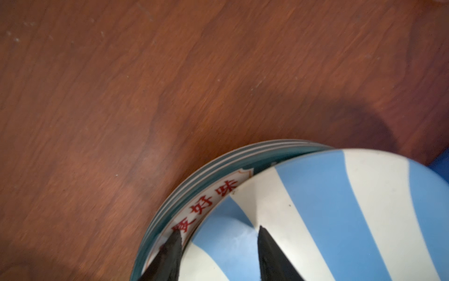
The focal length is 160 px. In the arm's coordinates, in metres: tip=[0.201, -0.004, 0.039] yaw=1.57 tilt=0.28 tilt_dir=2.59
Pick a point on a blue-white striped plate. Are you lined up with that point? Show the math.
Blue-white striped plate: pixel (351, 210)
Spot straight below the gripper: (219, 236)
Gap right in the picture ≈ 0.081 m
Gap up in the picture ≈ 0.013 m
Picture right, in the arm's axes = (cos(yaw), sin(yaw)) = (cos(1.57), sin(1.57)) = (0.001, 1.000)
Picture up, in the arm's axes = (-sin(yaw), cos(yaw)) = (-1.000, 0.001)
Move = gap right × picture right + gap up × picture up = 0.081 × (0.001, 1.000) + 0.013 × (-1.000, 0.001) = (-0.013, 0.081) m
Goal = tip + move = (0.201, -0.004) + (-0.013, 0.081) = (0.188, 0.077) m
Length of the move = √((-0.013)² + 0.081²) = 0.082 m
Lined up (within 0.02 m)? 0.082 ≥ 0.02, so no
